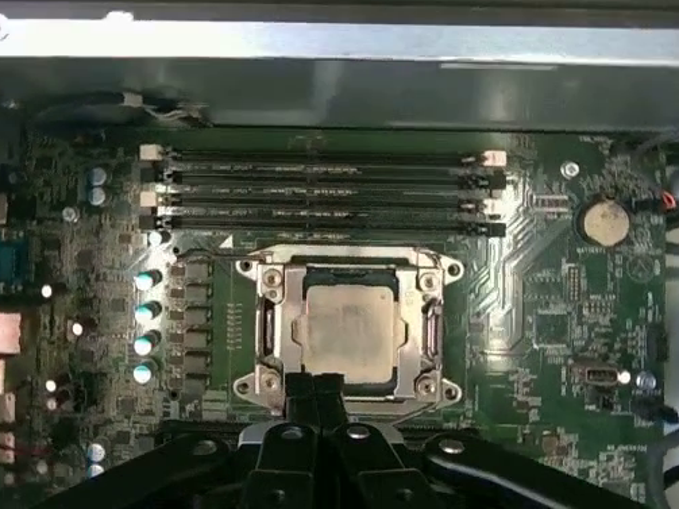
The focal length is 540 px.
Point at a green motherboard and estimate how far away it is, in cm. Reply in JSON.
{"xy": [142, 226], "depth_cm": 22.8}
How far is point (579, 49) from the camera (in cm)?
9.5
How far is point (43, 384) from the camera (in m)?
0.244
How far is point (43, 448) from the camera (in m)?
0.240
